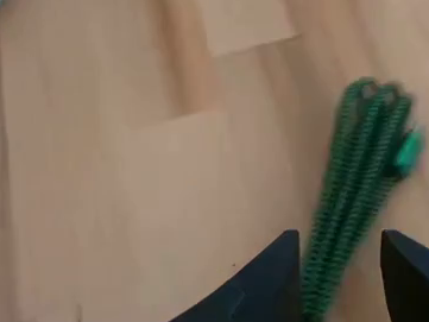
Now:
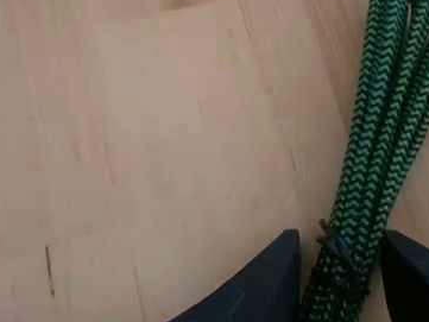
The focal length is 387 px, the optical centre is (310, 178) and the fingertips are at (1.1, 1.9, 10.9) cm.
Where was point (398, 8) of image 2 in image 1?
[362, 113]
